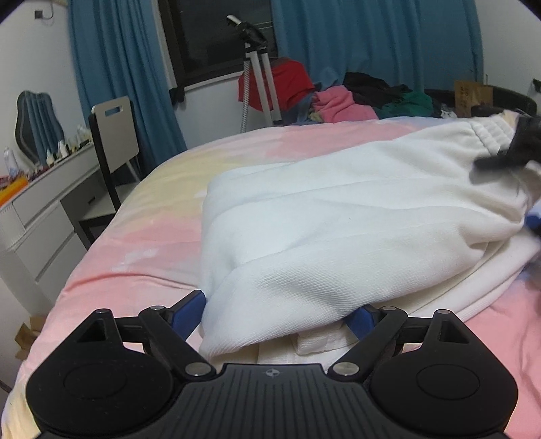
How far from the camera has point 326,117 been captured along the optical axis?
1.32 meters

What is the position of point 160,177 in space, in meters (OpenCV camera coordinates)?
(-0.275, -0.139, 0.558)

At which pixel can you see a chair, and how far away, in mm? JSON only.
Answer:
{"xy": [115, 142], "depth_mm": 1095}

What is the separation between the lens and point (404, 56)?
132.5 centimetres

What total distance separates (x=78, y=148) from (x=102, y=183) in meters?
0.49

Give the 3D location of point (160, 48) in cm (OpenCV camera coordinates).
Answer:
(-81.2, -132.5, 130.3)

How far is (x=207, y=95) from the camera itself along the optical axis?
1607 millimetres

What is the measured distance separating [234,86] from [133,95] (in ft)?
2.54

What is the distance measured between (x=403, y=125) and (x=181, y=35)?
1.83 metres

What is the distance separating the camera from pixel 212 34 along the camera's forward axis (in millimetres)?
1411

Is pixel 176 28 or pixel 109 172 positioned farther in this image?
pixel 176 28

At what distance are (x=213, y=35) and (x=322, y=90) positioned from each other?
0.94 meters

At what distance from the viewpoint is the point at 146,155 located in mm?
1683

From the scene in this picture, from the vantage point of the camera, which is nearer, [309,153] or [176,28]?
[309,153]

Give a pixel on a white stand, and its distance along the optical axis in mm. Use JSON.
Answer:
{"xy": [260, 78], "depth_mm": 1042}

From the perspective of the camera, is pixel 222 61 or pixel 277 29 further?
pixel 222 61

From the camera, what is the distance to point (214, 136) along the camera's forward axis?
1.78 metres

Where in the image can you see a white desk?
(50, 210)

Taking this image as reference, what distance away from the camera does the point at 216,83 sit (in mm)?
1560

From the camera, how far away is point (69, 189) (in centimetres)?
98.3

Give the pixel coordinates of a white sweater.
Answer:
(338, 218)
